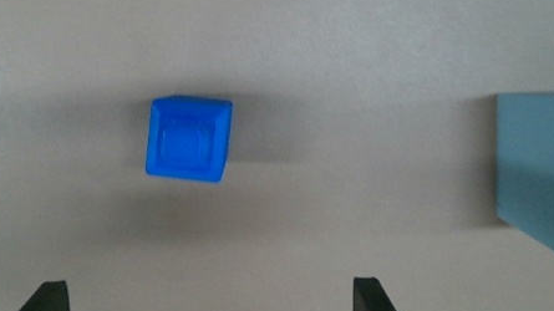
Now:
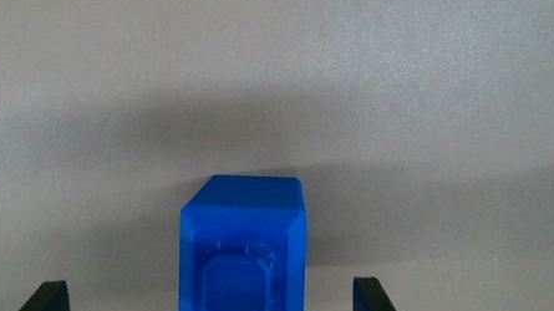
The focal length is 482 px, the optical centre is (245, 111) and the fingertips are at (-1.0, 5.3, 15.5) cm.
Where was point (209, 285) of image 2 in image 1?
[166, 144]
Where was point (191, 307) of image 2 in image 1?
[154, 160]
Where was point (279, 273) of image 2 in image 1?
[208, 141]
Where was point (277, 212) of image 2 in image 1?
[211, 107]
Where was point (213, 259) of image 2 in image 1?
[169, 127]
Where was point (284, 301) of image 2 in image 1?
[210, 159]
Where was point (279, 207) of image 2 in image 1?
[213, 105]
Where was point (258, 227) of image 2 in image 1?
[198, 113]
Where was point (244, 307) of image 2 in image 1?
[186, 160]
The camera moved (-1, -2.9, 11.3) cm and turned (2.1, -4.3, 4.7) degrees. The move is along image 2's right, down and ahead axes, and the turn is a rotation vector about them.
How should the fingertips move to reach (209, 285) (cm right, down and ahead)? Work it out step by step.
Same point in image 1: (166, 144)
Lens distortion: small
Without the rotation = (166, 144) rotated by (-2.1, 4.3, -4.7) degrees = (206, 166)
Parallax in y = 166 - 285 = -119 px
Pixels from centre = 166 - 111 = 55 px
Depth = (focal length * move down - pixels from centre * move ahead) / parallax = (482 * (-2.9) - 55 * 11.3) / (-119) = (-1397.8 - 621.5) / (-119) = -2019.3 / (-119) = 17.0 cm
Right of the camera = (x - centre x) * depth / focal length = (209 - 245) * 17.0 / 482 = -1.3 cm
Down from the camera = (y - centre y) * depth / focal length = (285 - 111) * 17.0 / 482 = 6.1 cm
Offset = (right, down, depth) - fingertips = (-1.3, 6.1, 17.0) - (-1.0, 5.3, 15.5) = (-0.3, 0.8, 1.5) cm
Between the fingers? maybe
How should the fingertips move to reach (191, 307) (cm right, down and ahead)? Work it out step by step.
Same point in image 1: (154, 160)
Lens distortion: small
Without the rotation = (154, 160) rotated by (-2.1, 4.3, -4.7) degrees = (196, 183)
Parallax in y = 183 - 307 = -124 px
Pixels from centre = 183 - 111 = 72 px
Depth = (focal length * move down - pixels from centre * move ahead) / parallax = (482 * (-2.9) - 72 * 11.3) / (-124) = (-1397.8 - 813.6) / (-124) = -2211.4 / (-124) = 17.8 cm
Right of the camera = (x - centre x) * depth / focal length = (191 - 245) * 17.8 / 482 = -2.0 cm
Down from the camera = (y - centre y) * depth / focal length = (307 - 111) * 17.8 / 482 = 7.2 cm
Offset = (right, down, depth) - fingertips = (-2.0, 7.2, 17.8) - (-1.0, 5.3, 15.5) = (-1.0, 1.9, 2.3) cm
Between the fingers? no
